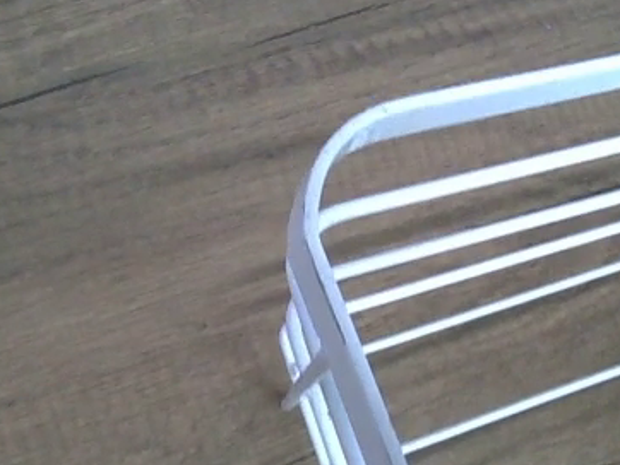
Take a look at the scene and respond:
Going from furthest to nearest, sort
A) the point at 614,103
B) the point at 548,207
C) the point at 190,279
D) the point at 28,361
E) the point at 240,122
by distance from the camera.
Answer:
the point at 614,103, the point at 548,207, the point at 240,122, the point at 190,279, the point at 28,361

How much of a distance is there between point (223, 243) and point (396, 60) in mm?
95

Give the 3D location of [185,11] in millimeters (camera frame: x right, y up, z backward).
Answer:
(-43, 76, -232)

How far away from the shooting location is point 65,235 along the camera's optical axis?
19.7cm

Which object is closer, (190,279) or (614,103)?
(190,279)

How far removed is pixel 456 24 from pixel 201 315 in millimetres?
147

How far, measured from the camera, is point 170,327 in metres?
0.198

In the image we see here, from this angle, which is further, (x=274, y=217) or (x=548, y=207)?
(x=548, y=207)

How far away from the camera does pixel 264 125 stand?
0.227 m

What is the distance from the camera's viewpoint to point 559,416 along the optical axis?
8.83 inches

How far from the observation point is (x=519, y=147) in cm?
25.2

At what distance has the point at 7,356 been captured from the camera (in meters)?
0.182

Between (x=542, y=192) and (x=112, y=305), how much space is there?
15.5cm

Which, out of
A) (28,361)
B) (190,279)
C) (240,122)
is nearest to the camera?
(28,361)

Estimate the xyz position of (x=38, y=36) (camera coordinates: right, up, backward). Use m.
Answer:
(-0.088, 0.064, -0.214)

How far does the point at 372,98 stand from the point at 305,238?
0.157 metres

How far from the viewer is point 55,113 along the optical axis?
0.208 m

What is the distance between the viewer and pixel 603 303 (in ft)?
0.795

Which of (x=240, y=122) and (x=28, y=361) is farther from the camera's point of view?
(x=240, y=122)

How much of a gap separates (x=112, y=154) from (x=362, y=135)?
0.126 meters

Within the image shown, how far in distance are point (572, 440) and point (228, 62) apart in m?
0.170

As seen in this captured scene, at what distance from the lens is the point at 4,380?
0.180 metres

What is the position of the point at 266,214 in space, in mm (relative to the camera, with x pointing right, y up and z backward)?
(-14, 6, -217)
